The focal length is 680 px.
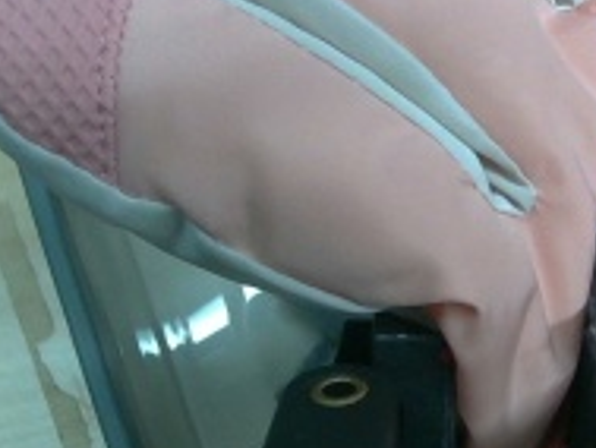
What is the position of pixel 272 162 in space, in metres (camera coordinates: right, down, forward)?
(-0.002, -0.006, 0.074)

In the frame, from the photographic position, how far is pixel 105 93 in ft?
0.243

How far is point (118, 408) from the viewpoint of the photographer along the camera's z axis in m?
0.231

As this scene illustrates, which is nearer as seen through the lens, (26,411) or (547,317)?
(547,317)

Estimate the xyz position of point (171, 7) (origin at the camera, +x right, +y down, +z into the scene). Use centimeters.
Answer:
(-1.2, -2.2, 7.4)

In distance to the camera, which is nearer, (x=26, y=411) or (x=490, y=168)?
(x=490, y=168)

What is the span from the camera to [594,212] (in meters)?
0.079

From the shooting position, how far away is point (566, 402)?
0.264 feet

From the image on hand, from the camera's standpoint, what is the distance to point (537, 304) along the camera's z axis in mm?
77

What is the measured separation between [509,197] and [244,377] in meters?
0.172

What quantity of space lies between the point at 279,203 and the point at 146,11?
2.3 centimetres

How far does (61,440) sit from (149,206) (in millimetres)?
174

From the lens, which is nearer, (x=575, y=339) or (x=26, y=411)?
(x=575, y=339)

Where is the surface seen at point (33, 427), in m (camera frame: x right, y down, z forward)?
(-0.081, 0.064, 0.228)

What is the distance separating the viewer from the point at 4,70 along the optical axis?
75mm

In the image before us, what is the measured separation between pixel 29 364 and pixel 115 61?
0.186m

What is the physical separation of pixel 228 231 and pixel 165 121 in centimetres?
1.3

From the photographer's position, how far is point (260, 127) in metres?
0.073

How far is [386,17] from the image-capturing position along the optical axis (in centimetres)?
7.2

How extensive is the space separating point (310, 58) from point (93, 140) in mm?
24

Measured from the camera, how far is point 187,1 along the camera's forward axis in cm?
7.4
